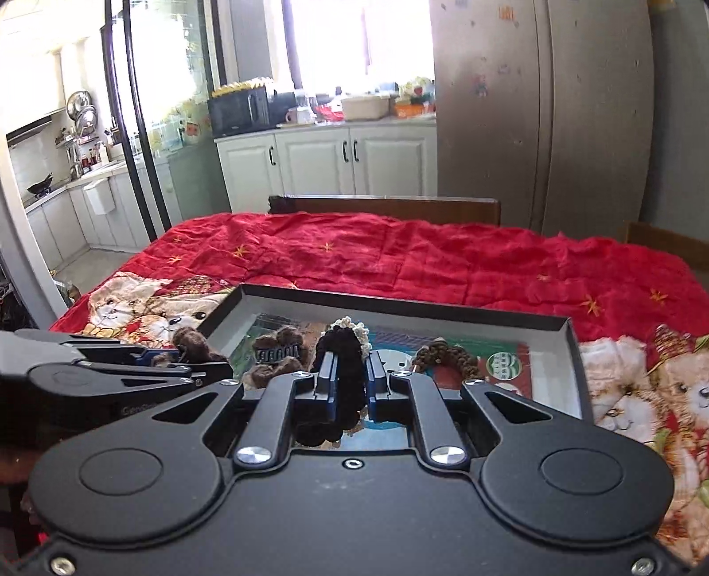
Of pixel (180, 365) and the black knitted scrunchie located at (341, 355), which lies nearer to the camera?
the black knitted scrunchie located at (341, 355)
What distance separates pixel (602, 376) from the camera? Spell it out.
twenty-two centimetres
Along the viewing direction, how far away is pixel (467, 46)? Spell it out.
ninety centimetres
